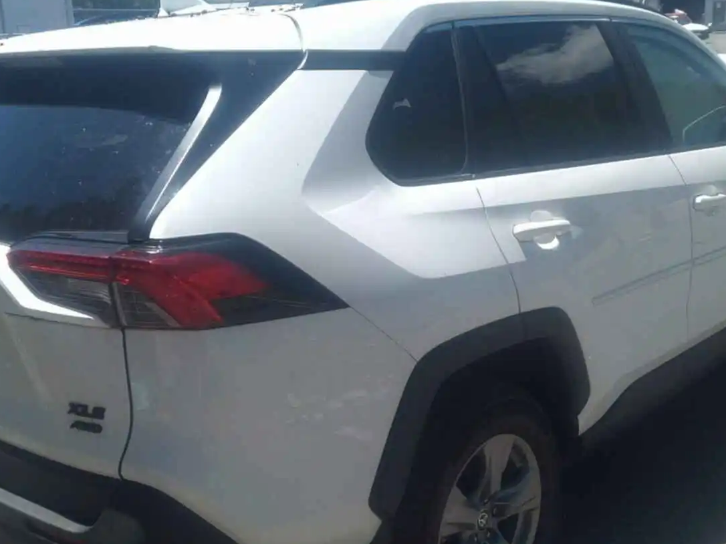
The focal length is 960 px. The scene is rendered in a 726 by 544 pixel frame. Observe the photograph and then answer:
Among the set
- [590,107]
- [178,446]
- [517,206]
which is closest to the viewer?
[178,446]

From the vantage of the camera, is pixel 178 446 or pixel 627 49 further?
pixel 627 49

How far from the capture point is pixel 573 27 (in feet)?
11.5

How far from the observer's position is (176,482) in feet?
7.04

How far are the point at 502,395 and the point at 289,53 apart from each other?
1.15 meters

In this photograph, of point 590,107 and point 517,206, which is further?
point 590,107

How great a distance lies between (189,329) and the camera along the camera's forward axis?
211 centimetres

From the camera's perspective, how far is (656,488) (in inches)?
158

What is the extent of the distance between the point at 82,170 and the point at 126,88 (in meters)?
0.26

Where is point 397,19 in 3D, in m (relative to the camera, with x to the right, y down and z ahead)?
(0.10, -0.71, 2.79)

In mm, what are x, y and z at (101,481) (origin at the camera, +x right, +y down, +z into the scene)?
(-613, 492, 2229)

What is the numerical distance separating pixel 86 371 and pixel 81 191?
0.47 metres

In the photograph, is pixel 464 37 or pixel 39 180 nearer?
pixel 39 180

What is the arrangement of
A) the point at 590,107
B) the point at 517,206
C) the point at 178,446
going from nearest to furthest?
1. the point at 178,446
2. the point at 517,206
3. the point at 590,107

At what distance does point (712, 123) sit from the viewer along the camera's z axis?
162 inches

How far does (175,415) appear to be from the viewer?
2132 millimetres

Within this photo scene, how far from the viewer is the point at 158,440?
2.14 m

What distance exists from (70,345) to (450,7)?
61.2 inches

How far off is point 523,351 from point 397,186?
695 mm

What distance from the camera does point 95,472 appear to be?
2.24 m

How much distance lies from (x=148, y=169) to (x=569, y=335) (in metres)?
1.44

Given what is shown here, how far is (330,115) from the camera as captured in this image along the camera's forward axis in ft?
8.19

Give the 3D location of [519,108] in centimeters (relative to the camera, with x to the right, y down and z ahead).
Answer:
(50, -52, 313)
